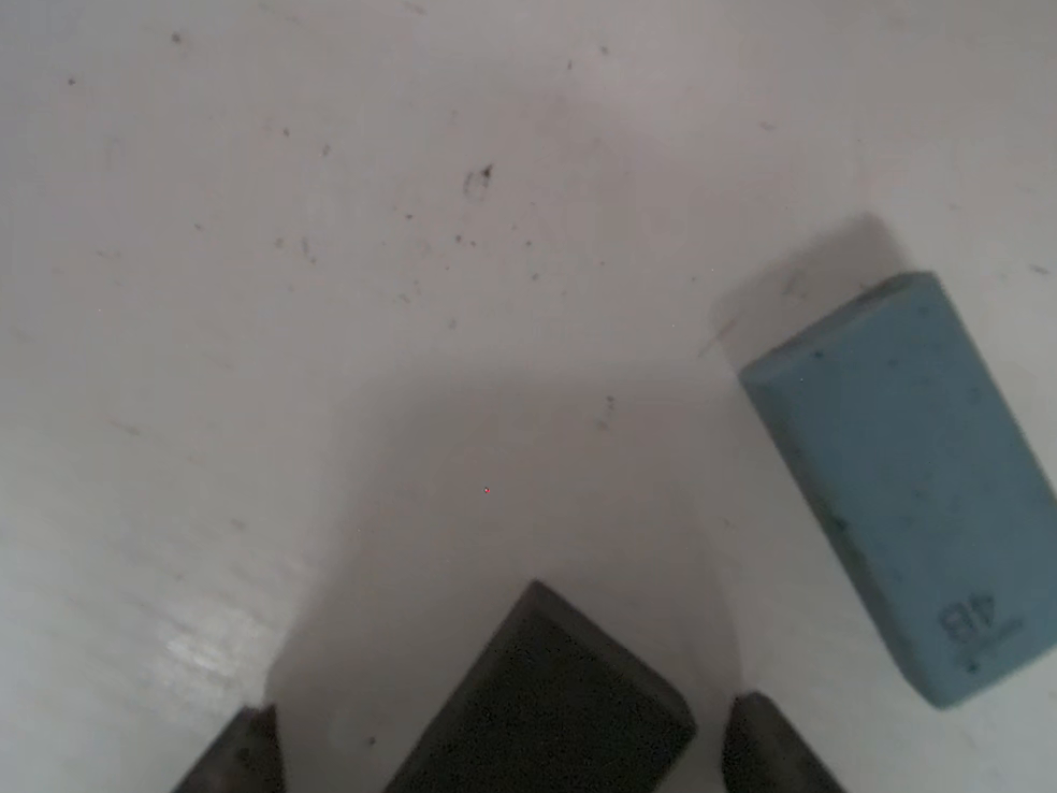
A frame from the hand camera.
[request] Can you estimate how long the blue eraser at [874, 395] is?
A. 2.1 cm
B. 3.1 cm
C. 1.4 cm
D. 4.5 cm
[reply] D
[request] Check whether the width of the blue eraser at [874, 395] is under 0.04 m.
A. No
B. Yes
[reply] B
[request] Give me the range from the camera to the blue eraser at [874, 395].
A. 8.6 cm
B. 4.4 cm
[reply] A
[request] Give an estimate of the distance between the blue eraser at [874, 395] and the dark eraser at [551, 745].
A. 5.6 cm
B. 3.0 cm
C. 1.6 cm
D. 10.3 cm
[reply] A
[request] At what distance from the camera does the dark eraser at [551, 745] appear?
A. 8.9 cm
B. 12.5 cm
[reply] A
